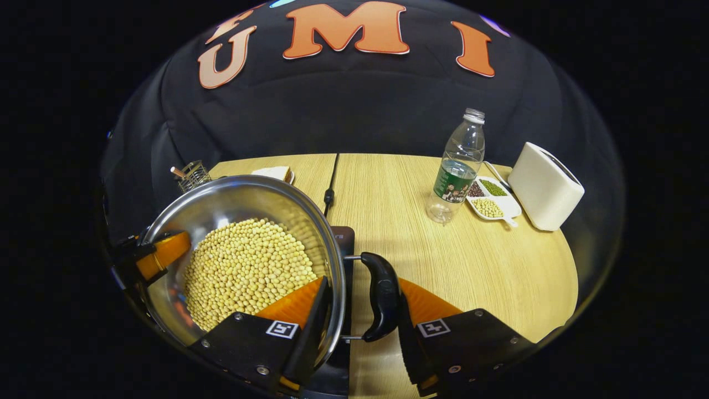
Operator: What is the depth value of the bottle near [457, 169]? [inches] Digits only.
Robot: 8.5
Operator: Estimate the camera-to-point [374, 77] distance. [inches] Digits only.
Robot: 14.5
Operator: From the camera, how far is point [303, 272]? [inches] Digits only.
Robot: 6.8
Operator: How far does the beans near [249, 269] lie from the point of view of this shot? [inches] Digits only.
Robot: 6.6
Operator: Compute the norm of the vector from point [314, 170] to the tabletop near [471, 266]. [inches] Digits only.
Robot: 16.4
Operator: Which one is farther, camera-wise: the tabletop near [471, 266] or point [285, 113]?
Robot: point [285, 113]
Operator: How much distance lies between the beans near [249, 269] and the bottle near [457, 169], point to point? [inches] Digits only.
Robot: 12.1
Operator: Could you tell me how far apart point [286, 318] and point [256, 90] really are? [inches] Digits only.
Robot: 24.3
